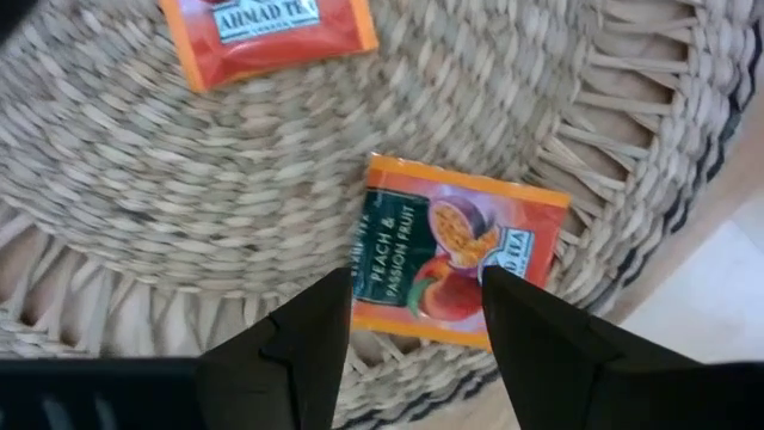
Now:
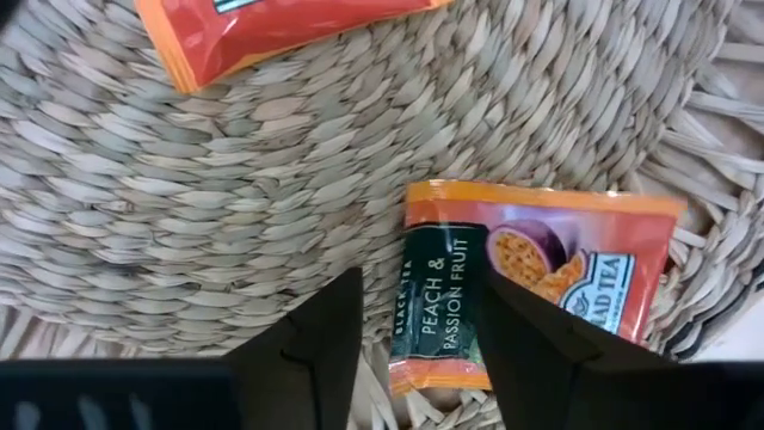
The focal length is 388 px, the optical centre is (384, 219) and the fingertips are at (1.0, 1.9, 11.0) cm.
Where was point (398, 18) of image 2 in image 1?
[343, 56]
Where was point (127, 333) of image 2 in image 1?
[129, 266]
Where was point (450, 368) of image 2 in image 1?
[391, 314]
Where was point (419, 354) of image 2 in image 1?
[367, 297]
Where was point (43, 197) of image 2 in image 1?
[90, 157]
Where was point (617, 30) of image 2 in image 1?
[500, 76]
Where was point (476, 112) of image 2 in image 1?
[396, 124]
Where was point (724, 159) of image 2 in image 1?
[587, 175]
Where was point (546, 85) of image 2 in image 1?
[447, 110]
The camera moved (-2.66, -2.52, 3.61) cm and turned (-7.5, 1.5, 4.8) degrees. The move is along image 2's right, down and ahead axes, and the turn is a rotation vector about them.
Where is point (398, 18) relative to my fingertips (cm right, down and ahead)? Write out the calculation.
In image 1: (343, 56)
Lens distortion: small
Corrected for the turn = (343, 56) rotated by (7.5, -1.5, -4.8) degrees = (313, -3)
Parallax in x = 313 - 398 = -85 px
Pixels from centre = 313 - 384 = -71 px
Depth = (focal length × move right - pixels from centre × move ahead) / parallax = (388 × (-2.66) - (-71) × 3.61) / (-85) = (-1032.08 - (-256.31)) / (-85) = -775.77 / (-85) = 9.1 cm
Right of the camera = (x - centre x) × depth / focal length = (398 - 384) × 9.1 / 388 = 0.3 cm
Down from the camera = (y - centre y) × depth / focal length = (18 - 219) × 9.1 / 388 = -4.7 cm
Offset = (right, down, depth) - fingertips = (0.3, -4.7, 9.1) - (1.0, 1.9, 11.0) = (-0.7, -6.6, -1.9) cm
Would the fingertips close on that exact spot? no
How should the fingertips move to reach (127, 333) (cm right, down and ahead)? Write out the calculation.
In image 1: (129, 266)
Lens distortion: small
Corrected for the turn = (129, 266) rotated by (7.5, -1.5, -4.8) degrees = (120, 237)
Parallax in y = 237 - 333 = -96 px
Pixels from centre = 237 - 219 = 18 px
Depth = (focal length × move down - pixels from centre × move ahead) / parallax = (388 × (-2.52) - 18 × 3.61) / (-96) = (-977.76 - 64.98) / (-96) = -1042.74 / (-96) = 10.9 cm
Right of the camera ≈ -7.4 cm
Down from the camera ≈ 3.2 cm
Offset = (right, down, depth) - fingertips = (-7.4, 3.2, 10.9) - (1.0, 1.9, 11.0) = (-8.4, 1.3, -0.1) cm
Would the fingertips close on that exact spot? no
